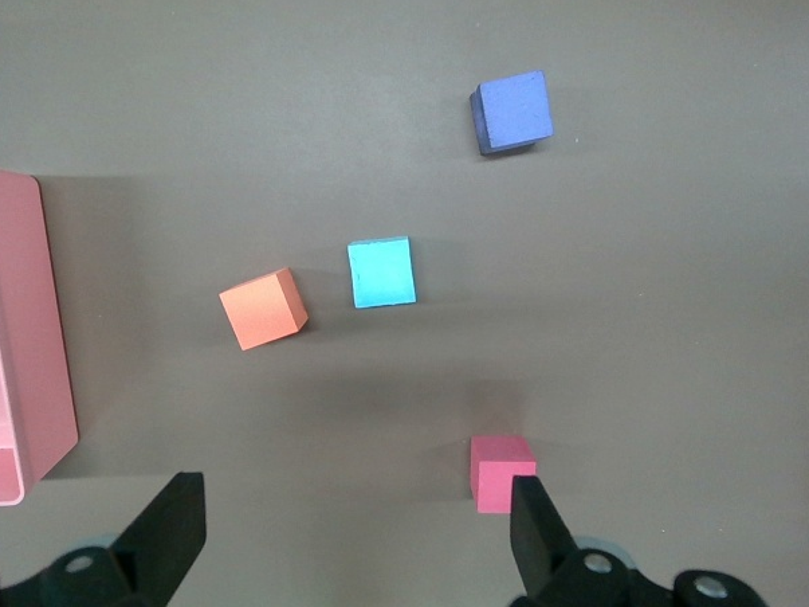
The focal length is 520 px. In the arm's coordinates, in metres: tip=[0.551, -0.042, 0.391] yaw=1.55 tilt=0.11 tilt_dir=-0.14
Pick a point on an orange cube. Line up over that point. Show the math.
Orange cube: at (264, 308)
Going straight down, the gripper lands at: (387, 287)
Gap right in the picture ≈ -0.117 m
Gap up in the picture ≈ -0.017 m
Picture right, in the arm's axes = (cos(yaw), sin(yaw)) = (cos(1.55), sin(1.55)) = (0.021, 1.000)
Picture up, in the arm's axes = (-sin(yaw), cos(yaw)) = (-1.000, 0.021)
Move = gap right × picture right + gap up × picture up = -0.117 × (0.021, 1.000) + (-0.017) × (-1.000, 0.021) = (0.015, -0.117) m
New position = tip + move = (0.551, -0.042) + (0.015, -0.117) = (0.566, -0.159) m
Distance to move = √(0.015² + (-0.117)²) = 0.118 m
Already lined up (within 0.02 m)? 0.118 ≥ 0.02, so no
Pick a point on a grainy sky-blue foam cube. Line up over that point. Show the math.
Grainy sky-blue foam cube: at (381, 265)
Going straight down, the gripper lands at: (387, 287)
Gap right in the picture ≈ -0.004 m
Gap up in the picture ≈ 0.022 m
Picture right, in the arm's axes = (cos(yaw), sin(yaw)) = (cos(1.55), sin(1.55)) = (0.021, 1.000)
Picture up, in the arm's axes = (-sin(yaw), cos(yaw)) = (-1.000, 0.021)
Move = gap right × picture right + gap up × picture up = -0.004 × (0.021, 1.000) + 0.022 × (-1.000, 0.021) = (-0.022, -0.004) m
New position = tip + move = (0.551, -0.042) + (-0.022, -0.004) = (0.529, -0.046) m
Distance to move = √((-0.022)² + (-0.004)²) = 0.022 m
Already lined up (within 0.02 m)? 0.022 ≥ 0.02, so no
